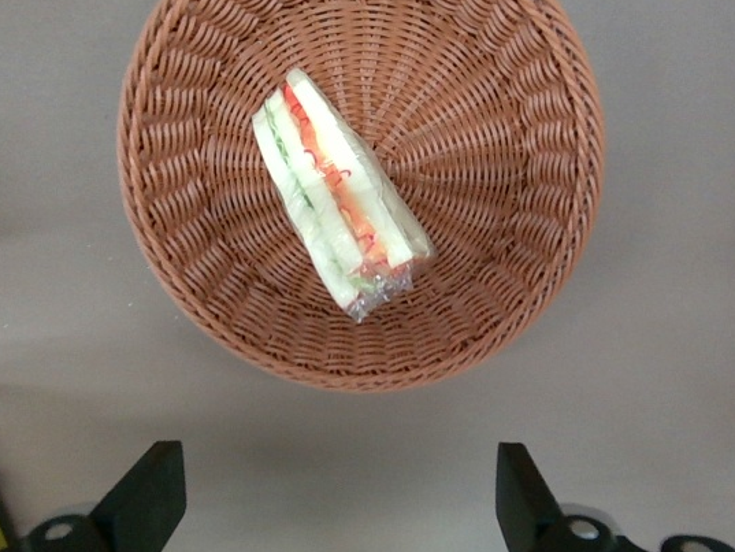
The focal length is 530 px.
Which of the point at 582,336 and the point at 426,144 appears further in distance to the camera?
the point at 582,336

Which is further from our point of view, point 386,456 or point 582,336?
point 386,456

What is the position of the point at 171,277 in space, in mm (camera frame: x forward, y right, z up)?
(348, -127, -1)

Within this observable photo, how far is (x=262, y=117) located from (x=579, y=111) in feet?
0.618

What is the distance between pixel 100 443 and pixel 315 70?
360 millimetres

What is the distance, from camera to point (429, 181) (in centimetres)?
36.0

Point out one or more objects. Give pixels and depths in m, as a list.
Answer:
- basket (518, 218): 0.365 m
- sandwich (337, 196): 0.283 m

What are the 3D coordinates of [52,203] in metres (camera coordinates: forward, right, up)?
(0.390, -0.228, 0.053)

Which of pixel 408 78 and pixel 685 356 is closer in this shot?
pixel 408 78

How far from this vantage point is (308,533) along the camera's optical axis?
1.606 ft

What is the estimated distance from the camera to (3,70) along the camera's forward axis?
35.9 centimetres

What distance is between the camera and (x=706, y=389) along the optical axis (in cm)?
42.3

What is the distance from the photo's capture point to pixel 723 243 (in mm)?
380

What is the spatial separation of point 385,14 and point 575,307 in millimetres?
249

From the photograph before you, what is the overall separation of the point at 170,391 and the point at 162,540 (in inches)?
12.85

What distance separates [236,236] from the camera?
382 mm

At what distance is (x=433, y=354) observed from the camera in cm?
36.9

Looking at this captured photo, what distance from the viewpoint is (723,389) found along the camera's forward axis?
422 mm
